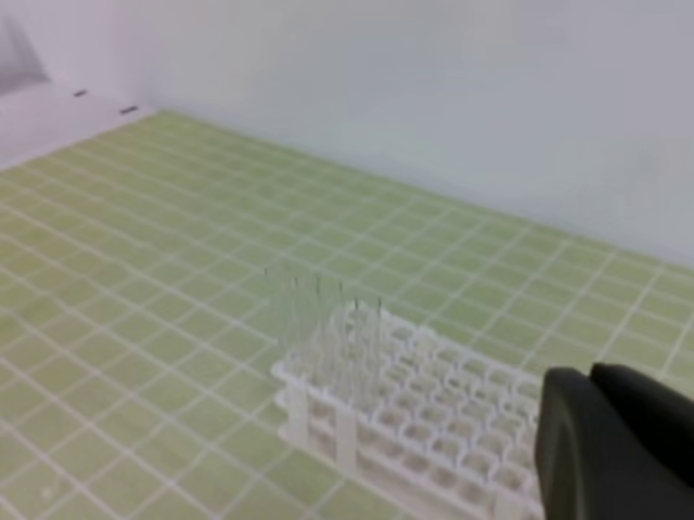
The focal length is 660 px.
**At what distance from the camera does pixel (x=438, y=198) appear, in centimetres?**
about 81.7cm

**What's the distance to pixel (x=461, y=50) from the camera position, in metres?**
about 0.728m

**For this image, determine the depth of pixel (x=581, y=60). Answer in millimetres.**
about 647mm

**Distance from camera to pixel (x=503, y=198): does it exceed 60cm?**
yes

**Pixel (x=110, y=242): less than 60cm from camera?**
no

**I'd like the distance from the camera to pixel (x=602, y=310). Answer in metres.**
about 0.619m

